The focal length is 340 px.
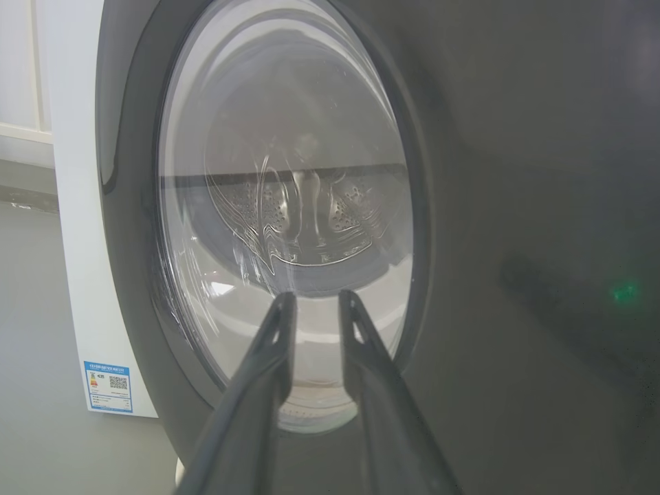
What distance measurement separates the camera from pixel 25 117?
39.89 inches

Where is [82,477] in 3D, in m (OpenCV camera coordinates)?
(-0.355, 0.331, 0.468)

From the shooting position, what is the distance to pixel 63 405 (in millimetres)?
555

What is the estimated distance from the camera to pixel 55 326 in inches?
27.40

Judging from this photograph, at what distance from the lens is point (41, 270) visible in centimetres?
83.8

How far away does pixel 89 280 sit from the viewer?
42.9 centimetres

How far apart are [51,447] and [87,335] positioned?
0.655 feet

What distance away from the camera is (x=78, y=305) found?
444 mm

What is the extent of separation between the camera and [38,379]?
1.913ft

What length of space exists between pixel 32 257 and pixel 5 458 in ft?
1.949

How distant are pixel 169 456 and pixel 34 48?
116.4cm

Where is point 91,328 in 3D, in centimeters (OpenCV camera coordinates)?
(-33.3, 11.4, 46.2)

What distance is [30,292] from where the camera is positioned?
763 millimetres

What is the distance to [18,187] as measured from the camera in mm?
1039

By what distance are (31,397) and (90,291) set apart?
0.301 m

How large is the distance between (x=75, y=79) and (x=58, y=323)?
0.603m

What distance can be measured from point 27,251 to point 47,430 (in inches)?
23.71

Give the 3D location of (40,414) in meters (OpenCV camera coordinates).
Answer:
(-0.475, 0.275, 0.533)

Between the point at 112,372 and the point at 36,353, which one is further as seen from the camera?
the point at 36,353
